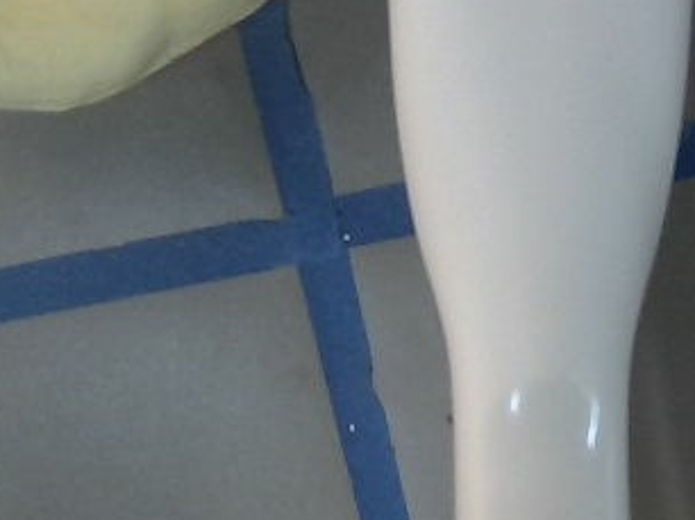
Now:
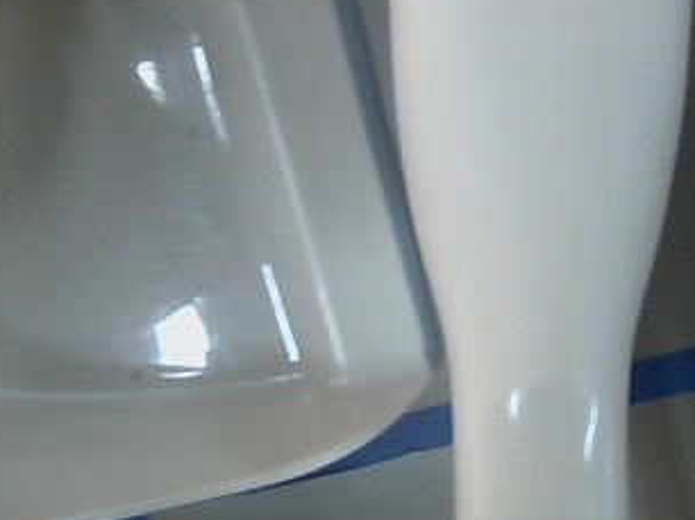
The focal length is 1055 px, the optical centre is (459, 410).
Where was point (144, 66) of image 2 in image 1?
out of view
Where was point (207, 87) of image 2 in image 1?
out of view
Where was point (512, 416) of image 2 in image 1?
moved
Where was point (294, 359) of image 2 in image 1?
out of view
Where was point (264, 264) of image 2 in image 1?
out of view
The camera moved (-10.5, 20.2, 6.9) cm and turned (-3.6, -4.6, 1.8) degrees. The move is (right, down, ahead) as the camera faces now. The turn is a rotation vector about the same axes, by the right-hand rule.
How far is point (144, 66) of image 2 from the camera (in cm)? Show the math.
Same point in image 1: out of view, so can't triangulate
Depth: about 20.3 cm
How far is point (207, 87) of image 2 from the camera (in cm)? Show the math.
Same point in image 1: out of view, so can't triangulate
Depth: about 20.4 cm
